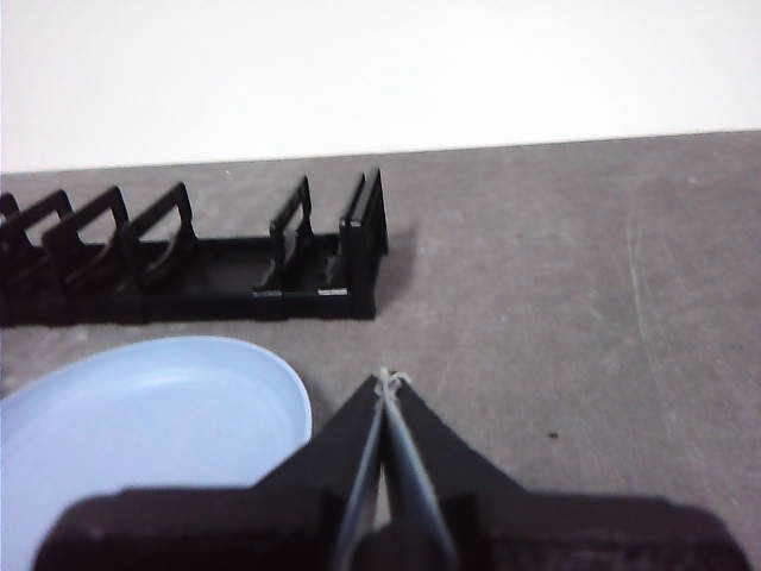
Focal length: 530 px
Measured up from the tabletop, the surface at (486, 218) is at 0 mm.
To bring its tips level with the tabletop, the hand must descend 136 mm.
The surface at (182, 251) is 16 mm above the tabletop.
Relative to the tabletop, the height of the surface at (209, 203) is 0 mm.
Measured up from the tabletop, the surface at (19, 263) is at 35 mm.
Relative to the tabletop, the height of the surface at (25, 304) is 20 mm.
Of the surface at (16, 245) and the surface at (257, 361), the surface at (16, 245) is higher.
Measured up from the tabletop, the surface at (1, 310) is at 17 mm.
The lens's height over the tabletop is 226 mm.
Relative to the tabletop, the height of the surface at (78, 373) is 23 mm.
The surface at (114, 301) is 20 mm above the tabletop.
